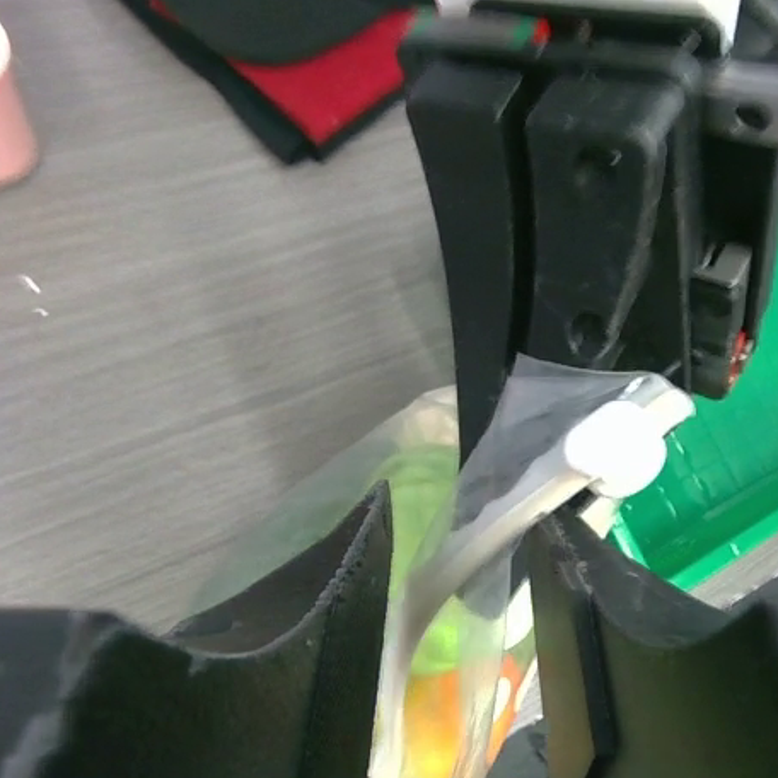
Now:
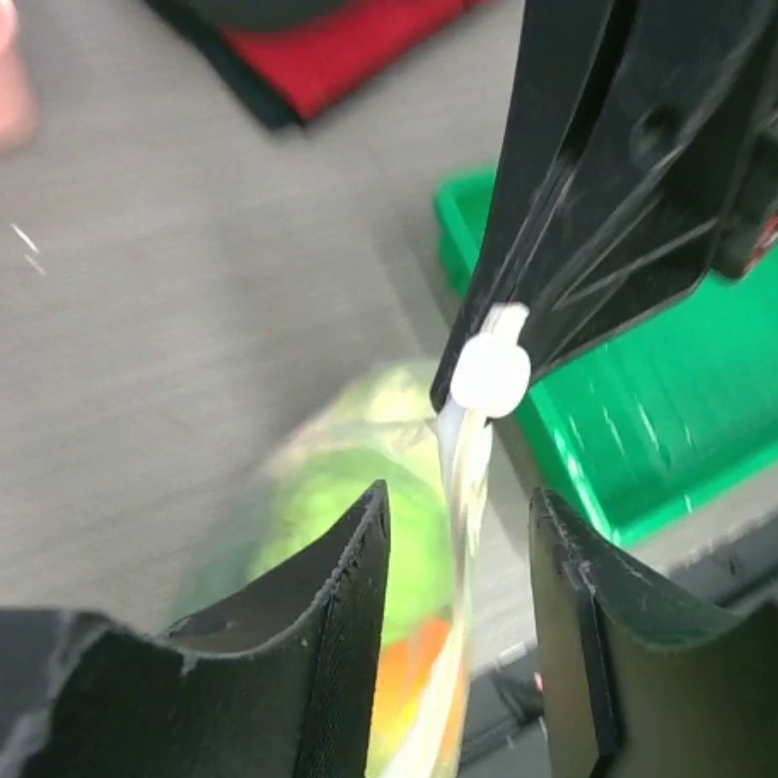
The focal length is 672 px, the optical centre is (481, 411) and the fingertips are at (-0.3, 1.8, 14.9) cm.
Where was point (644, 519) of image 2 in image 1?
[688, 567]
